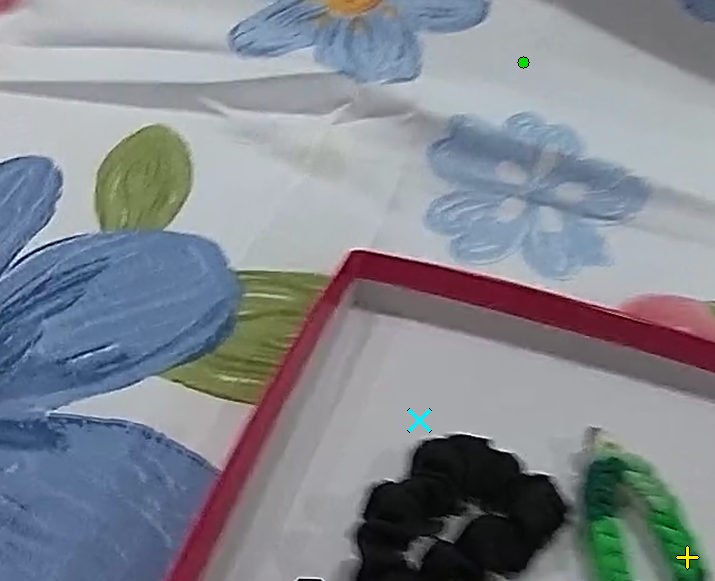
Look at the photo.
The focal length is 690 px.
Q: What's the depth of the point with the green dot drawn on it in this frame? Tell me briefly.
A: Maybe 0.378 meters.
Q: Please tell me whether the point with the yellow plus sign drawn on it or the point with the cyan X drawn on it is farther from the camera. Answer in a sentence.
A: I think the point with the cyan X drawn on it.
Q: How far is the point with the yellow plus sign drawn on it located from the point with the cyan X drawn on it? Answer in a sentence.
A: I get 0.108 meters.
